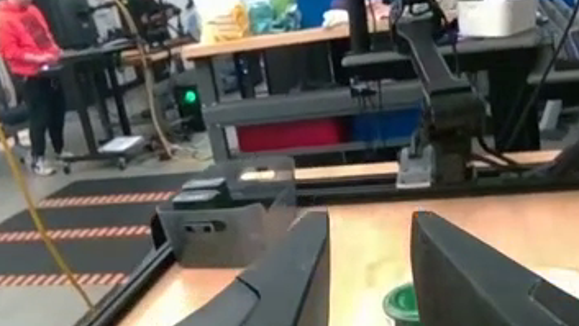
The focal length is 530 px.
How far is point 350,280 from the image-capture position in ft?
1.933

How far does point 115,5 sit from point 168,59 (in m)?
0.641

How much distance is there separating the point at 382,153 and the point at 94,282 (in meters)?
1.535

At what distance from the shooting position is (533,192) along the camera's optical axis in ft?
2.375

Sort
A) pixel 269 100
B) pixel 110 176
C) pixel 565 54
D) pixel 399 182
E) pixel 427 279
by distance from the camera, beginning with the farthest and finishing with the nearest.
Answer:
pixel 110 176, pixel 269 100, pixel 565 54, pixel 399 182, pixel 427 279

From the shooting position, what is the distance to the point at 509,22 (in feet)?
3.940

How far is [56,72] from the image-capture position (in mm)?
4180

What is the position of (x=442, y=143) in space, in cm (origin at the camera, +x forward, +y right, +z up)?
(74.8, 21.8, 2.8)

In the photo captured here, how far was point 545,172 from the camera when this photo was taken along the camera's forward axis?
0.722 metres

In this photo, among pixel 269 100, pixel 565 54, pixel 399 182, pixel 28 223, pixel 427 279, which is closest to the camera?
pixel 427 279

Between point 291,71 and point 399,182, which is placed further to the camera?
point 291,71

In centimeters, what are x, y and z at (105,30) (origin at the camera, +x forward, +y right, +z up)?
(484.9, -164.8, 119.9)

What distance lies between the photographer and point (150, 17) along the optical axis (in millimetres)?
4813

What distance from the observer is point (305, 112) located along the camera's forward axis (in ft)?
8.138

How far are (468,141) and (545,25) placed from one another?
2.463 ft

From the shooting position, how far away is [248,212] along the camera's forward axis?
64.0 centimetres

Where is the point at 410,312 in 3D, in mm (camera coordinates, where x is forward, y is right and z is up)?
(322, 74, -91)

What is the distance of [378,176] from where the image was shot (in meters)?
0.840

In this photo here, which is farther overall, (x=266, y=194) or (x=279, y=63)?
(x=279, y=63)

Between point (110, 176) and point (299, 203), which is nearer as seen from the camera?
point (299, 203)

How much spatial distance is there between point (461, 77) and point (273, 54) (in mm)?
1989

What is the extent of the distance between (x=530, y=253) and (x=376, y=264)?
17.1 centimetres

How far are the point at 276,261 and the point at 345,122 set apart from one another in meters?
2.467
